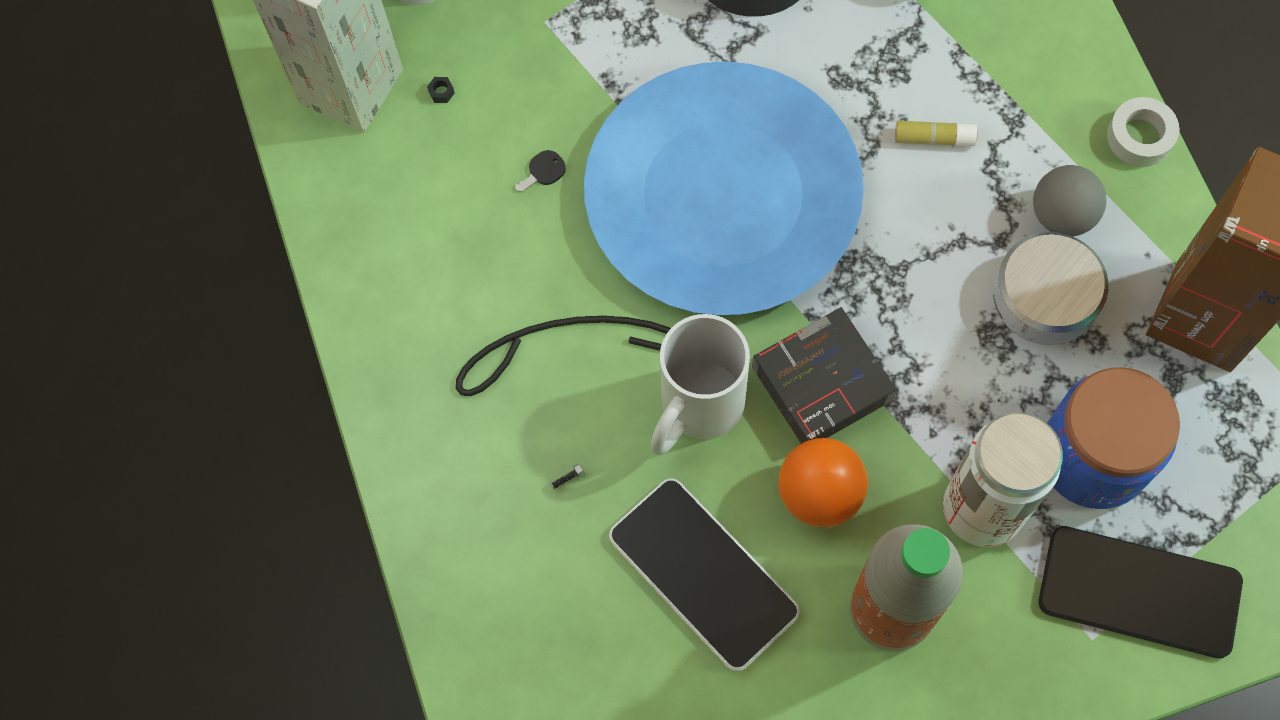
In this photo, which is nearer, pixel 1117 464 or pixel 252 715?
pixel 1117 464

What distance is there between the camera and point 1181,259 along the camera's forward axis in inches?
52.27

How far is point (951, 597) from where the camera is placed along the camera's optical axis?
1.13m

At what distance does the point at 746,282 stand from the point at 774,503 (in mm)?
180

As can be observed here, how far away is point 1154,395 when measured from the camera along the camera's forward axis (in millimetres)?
1219

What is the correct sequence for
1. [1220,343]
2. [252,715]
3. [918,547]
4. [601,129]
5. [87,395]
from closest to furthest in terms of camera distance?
[918,547]
[1220,343]
[601,129]
[252,715]
[87,395]

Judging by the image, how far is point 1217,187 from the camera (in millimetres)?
2101

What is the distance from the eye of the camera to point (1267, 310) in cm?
120.9

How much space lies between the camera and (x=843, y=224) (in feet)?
4.45

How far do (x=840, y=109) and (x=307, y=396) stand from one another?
88.5cm

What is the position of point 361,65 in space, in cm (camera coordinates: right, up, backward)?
(-22.2, 23.4, -134.7)

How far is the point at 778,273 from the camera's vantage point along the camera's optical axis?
4.422 ft

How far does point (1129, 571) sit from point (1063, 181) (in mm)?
305

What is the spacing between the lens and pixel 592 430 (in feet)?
4.33

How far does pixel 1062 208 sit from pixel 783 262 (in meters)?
0.22

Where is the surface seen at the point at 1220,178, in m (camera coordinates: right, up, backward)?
(0.722, 0.226, -2.105)

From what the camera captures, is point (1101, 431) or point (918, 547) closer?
point (918, 547)

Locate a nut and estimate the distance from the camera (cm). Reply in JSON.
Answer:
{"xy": [439, 83], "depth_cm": 142.0}
